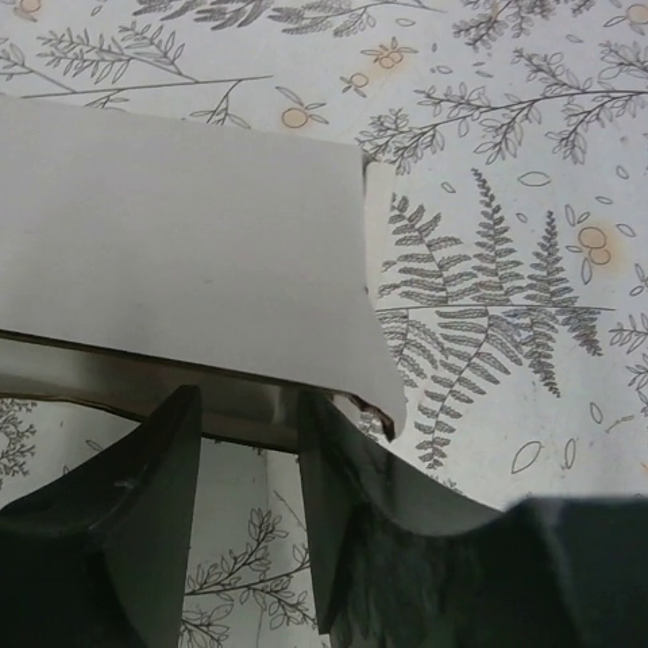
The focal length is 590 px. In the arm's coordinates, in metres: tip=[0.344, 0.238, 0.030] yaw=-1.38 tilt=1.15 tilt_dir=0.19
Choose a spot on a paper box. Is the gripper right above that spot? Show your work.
Paper box: at (116, 253)
Spot straight below the gripper: (248, 402)
Error right in the image ≈ -0.022 m
Error up in the image ≈ 0.021 m
Image right, in the arm's axes = (cos(yaw), sin(yaw)) = (cos(-1.38), sin(-1.38)) = (0.190, -0.982)
Image up, in the arm's axes = (-sin(yaw), cos(yaw)) = (0.982, 0.190)
Move = error right · image right + error up · image up = -0.022 · (0.190, -0.982) + 0.021 · (0.982, 0.190) = (0.016, 0.026) m
Goal = tip + move = (0.344, 0.238) + (0.016, 0.026) = (0.360, 0.264) m
Length of the move = √(0.016² + 0.026²) = 0.031 m
Lined up (within 0.02 m)? 0.031 ≥ 0.02, so no
